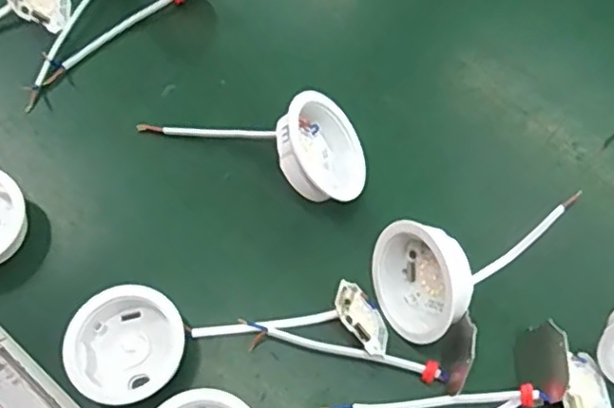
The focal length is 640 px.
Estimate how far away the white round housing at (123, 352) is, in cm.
39.7
